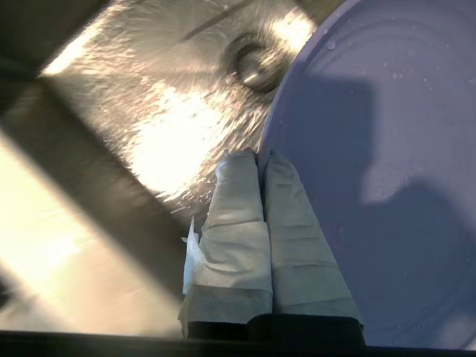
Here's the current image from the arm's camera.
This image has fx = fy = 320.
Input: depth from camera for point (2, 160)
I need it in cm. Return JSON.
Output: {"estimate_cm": 30}
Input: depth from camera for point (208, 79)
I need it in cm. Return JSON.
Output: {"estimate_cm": 53}
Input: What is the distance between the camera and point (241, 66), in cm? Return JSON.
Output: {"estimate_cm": 54}
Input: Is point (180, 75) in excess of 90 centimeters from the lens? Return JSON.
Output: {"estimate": false}
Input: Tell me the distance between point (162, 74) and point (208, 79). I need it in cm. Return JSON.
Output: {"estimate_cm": 8}
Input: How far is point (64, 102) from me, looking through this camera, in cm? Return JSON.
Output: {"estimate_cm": 51}
